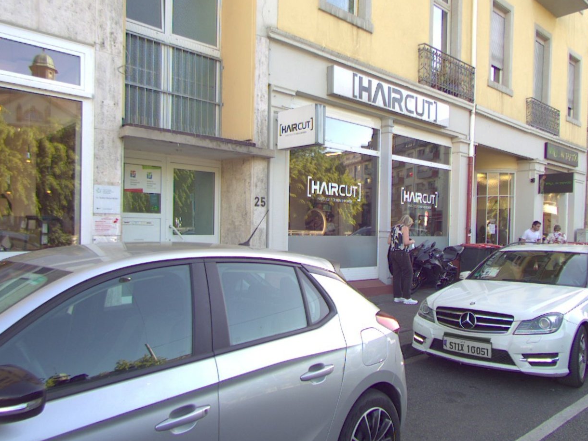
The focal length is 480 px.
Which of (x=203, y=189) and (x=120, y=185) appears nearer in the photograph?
(x=120, y=185)

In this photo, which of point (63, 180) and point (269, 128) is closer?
point (63, 180)

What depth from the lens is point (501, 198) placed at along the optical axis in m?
17.5

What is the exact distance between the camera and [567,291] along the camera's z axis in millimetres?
5255

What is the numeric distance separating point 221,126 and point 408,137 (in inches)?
184

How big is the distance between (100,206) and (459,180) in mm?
9116

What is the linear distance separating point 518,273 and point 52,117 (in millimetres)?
7481

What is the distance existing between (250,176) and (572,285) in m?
4.68

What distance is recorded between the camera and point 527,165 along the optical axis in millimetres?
15639

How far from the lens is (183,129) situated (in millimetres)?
7746

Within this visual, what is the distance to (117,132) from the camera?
6162mm

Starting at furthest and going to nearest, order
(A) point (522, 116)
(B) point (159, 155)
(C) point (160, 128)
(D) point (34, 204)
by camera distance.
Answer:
(A) point (522, 116) → (D) point (34, 204) → (B) point (159, 155) → (C) point (160, 128)

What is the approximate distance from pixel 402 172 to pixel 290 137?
8.28 meters

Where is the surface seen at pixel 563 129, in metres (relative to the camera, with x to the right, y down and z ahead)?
(9.15, -2.98, 16.70)

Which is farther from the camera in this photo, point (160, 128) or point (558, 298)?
point (160, 128)

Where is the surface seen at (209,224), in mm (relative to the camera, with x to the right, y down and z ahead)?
(-1553, 75, 8673)

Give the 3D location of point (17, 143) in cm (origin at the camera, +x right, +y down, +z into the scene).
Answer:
(-541, -145, 920)

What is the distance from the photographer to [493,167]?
15.6m

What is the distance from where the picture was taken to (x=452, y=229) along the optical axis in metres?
12.3

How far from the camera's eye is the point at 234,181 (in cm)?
805

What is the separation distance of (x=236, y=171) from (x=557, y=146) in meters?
12.7

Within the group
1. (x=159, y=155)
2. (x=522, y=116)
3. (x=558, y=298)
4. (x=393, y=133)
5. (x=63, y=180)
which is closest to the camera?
(x=558, y=298)

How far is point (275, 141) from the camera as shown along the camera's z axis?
8036 millimetres
